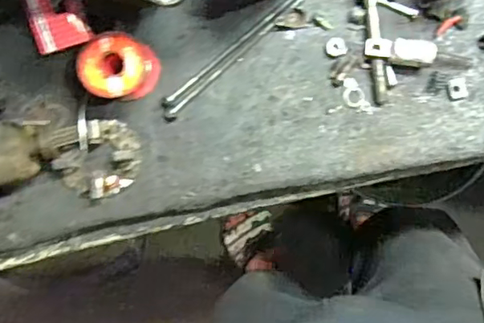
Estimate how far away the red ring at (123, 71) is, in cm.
47.1
